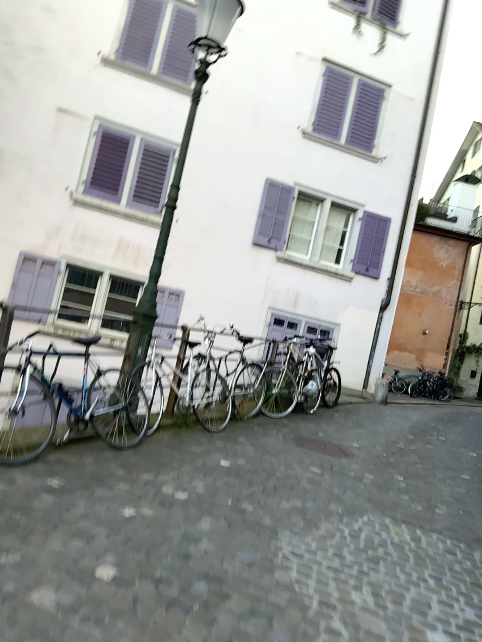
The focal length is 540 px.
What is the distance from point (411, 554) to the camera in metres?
3.27

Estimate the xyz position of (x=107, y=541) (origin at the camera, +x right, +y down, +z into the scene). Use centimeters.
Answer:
(-64, 110, 259)

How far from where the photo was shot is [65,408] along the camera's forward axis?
12.8 ft

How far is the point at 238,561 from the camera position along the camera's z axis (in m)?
2.67

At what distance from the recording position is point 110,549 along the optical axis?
2.52 m

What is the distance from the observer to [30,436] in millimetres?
3705

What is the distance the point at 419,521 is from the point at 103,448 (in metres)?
2.39

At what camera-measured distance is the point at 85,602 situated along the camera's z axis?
2.08 m

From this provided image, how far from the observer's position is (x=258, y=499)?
365 centimetres

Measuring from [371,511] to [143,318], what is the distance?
2.49m

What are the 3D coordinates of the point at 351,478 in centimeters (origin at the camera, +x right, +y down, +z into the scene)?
(96, 142, 462)

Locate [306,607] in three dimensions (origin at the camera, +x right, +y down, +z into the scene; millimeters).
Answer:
(296, 1315, 2408)

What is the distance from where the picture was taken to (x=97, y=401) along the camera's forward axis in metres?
4.09

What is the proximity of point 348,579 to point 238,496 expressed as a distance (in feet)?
3.41

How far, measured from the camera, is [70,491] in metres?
3.08
